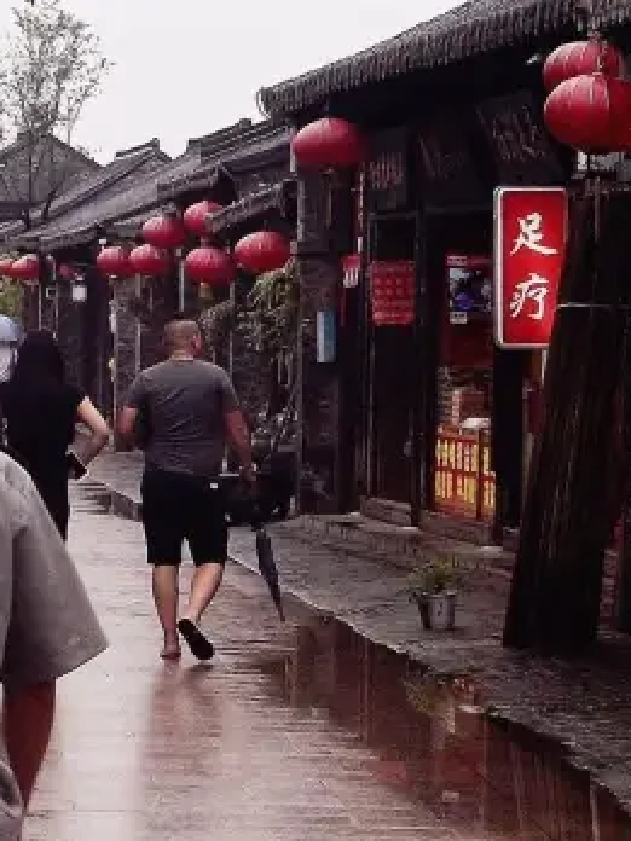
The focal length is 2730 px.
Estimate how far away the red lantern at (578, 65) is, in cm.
1278.9
